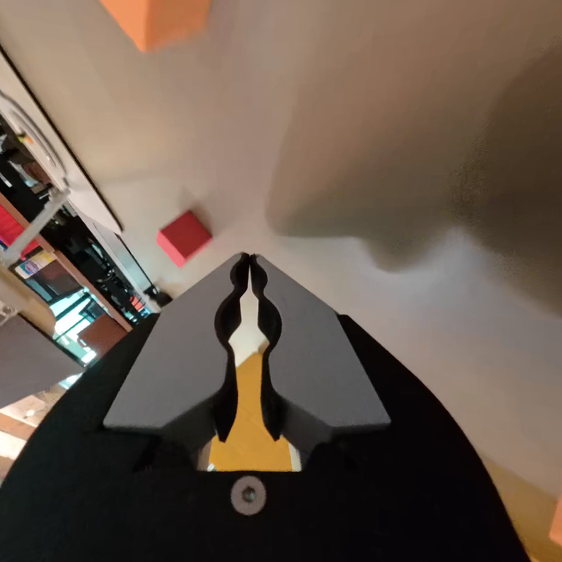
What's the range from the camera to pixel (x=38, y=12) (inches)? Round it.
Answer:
Approximately 6 in
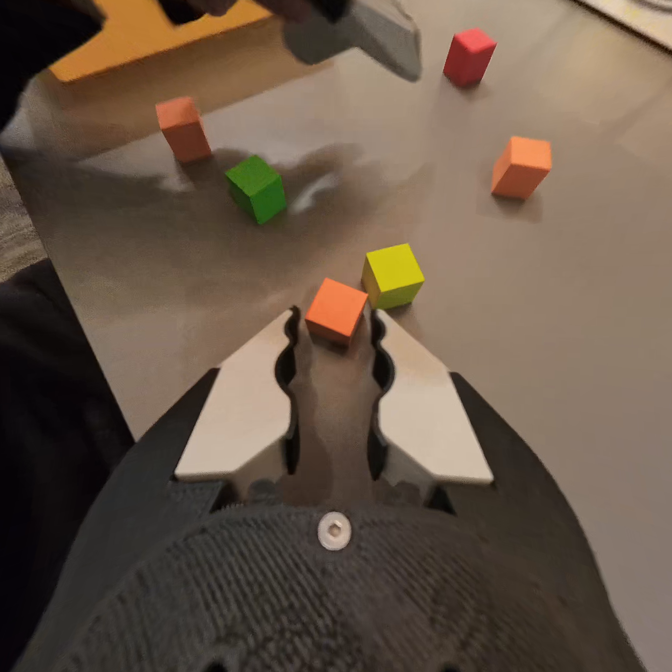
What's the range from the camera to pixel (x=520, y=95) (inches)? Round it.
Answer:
Approximately 10 in
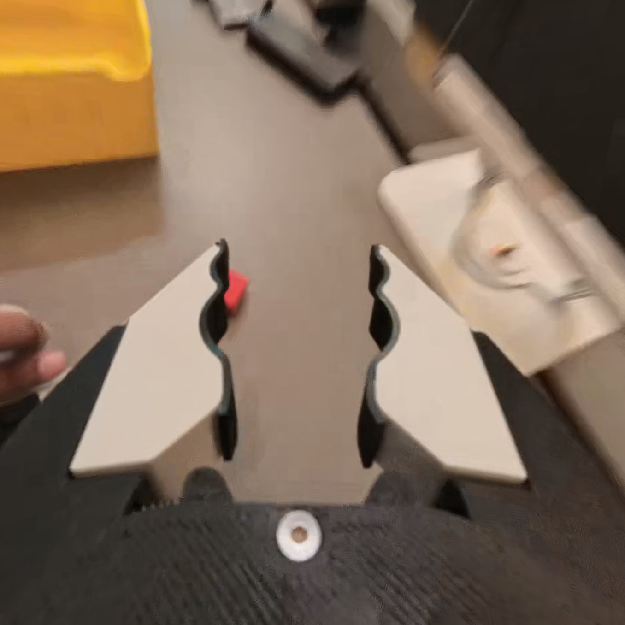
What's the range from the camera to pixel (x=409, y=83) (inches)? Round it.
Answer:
Approximately 17 in
